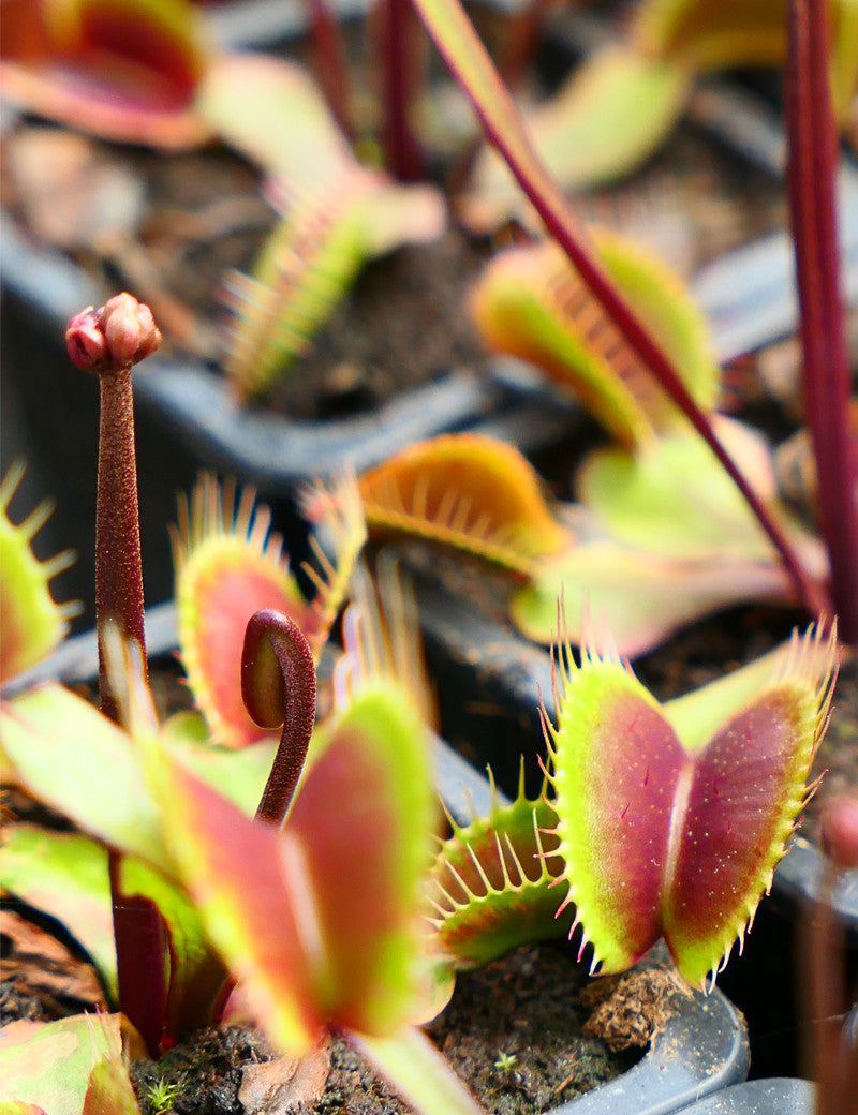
<question>How wide does the hairy stalk at pixel 121,607 measure?</question>
<answer>3 millimetres.</answer>
<question>Camera-to-flower bud at pixel 112,335 range?</question>
<answer>124 millimetres.</answer>
<question>What is the real-world size of the hairy stalk at pixel 121,607 at its longest?</question>
<answer>58 millimetres.</answer>
<question>What distance separates the hairy stalk at pixel 121,607 from the camera?</question>
<answer>139 millimetres.</answer>
